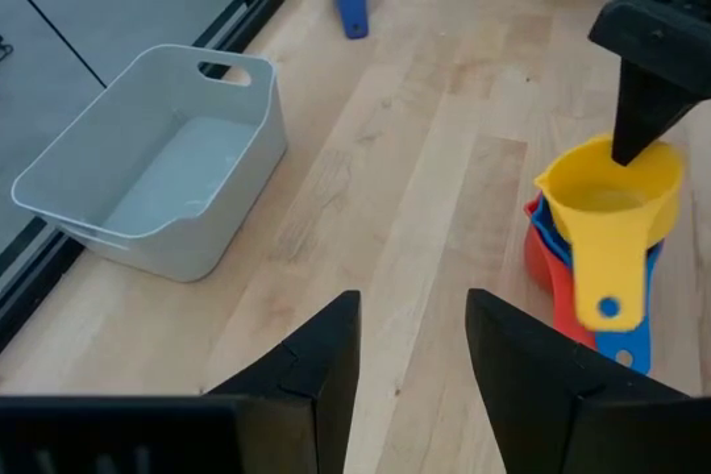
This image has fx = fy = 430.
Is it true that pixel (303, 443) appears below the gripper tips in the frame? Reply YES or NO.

YES.

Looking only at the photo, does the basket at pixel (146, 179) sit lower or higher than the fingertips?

The basket at pixel (146, 179) is higher in the photo.

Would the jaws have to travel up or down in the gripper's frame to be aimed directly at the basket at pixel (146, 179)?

It's down in the gripper's frame.

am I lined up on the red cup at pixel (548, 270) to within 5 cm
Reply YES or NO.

NO.

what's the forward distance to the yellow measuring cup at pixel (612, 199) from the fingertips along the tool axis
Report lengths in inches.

About 7.3 in, forward only.

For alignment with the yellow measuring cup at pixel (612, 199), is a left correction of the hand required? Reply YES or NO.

NO.

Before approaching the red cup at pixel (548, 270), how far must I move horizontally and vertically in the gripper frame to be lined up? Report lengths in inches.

Move 4.3 in right and 2.5 in down.

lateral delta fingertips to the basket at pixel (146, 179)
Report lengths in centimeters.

I'd say 23.5 cm left.

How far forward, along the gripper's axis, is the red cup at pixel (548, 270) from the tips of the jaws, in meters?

0.175 m or so.

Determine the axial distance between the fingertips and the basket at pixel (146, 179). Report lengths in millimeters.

Roughly 309 mm ahead of the tips.

